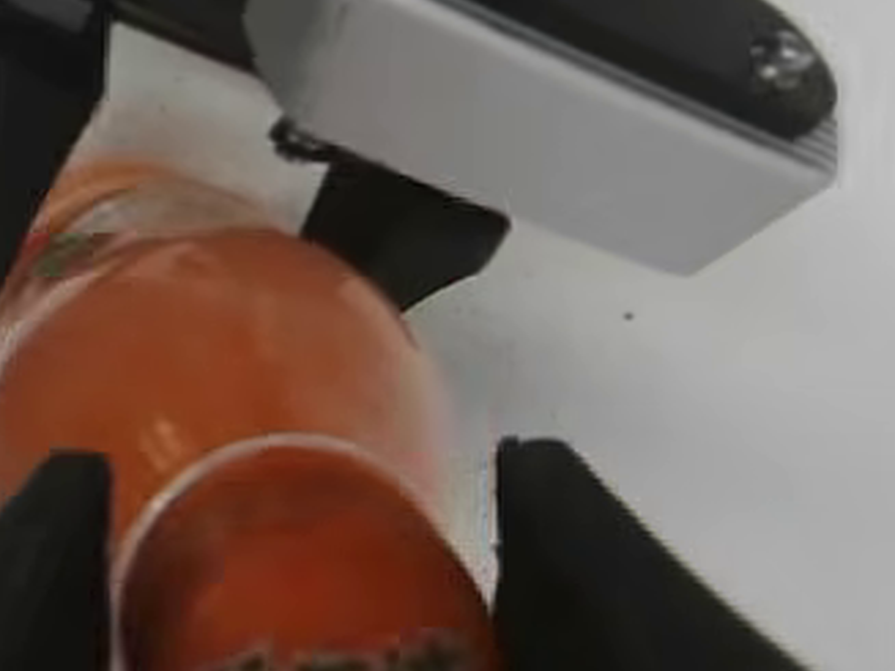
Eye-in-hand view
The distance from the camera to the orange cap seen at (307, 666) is 10.3 cm.
